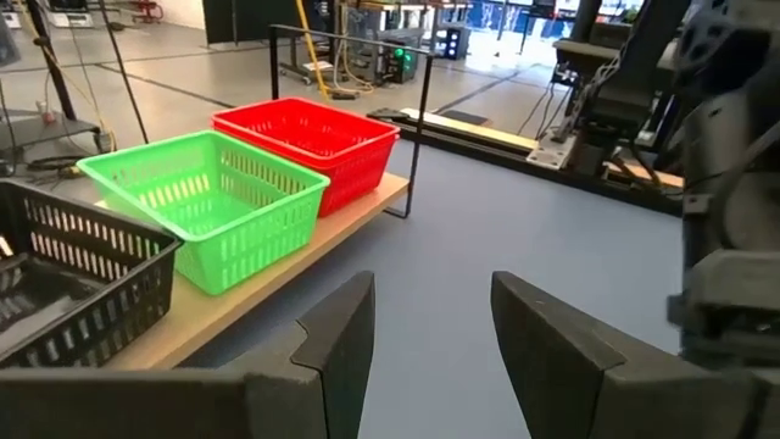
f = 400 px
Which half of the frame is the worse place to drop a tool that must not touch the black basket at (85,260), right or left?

left

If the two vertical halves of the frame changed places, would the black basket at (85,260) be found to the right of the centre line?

yes

